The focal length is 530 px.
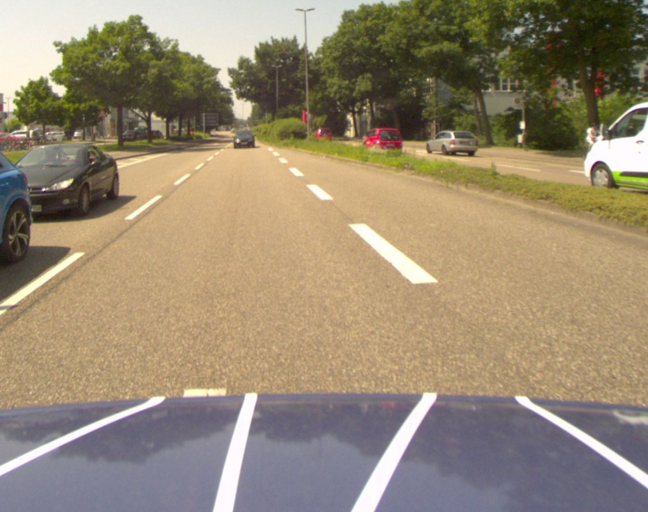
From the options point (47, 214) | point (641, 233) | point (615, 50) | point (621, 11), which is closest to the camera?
point (641, 233)

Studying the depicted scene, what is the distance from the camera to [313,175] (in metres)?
17.8

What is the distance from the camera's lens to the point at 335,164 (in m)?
22.1

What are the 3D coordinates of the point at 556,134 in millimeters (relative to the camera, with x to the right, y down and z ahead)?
(17690, -9562, 42669)

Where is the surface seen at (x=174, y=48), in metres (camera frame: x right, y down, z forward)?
(-12.32, -16.65, 39.80)

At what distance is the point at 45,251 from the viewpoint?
7.33m

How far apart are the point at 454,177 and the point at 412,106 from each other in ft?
170

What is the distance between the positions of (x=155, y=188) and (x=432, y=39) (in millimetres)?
34625

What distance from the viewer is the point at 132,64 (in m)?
36.2

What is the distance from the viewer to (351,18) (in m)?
59.0

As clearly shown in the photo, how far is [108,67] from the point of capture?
1358 inches

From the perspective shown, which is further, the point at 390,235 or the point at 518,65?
the point at 518,65

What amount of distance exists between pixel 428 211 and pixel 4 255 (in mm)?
7390

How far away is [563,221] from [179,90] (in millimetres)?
46990

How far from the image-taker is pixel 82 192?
9.59 metres

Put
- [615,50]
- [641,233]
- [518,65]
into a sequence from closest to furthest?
[641,233]
[615,50]
[518,65]

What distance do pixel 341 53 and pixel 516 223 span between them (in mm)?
52050

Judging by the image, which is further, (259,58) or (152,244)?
(259,58)

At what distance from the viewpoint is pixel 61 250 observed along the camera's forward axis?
744 cm

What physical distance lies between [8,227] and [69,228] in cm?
324

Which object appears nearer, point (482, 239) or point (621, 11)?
point (482, 239)

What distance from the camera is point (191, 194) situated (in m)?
13.4

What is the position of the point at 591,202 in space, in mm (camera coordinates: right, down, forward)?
(4085, -920, 8924)
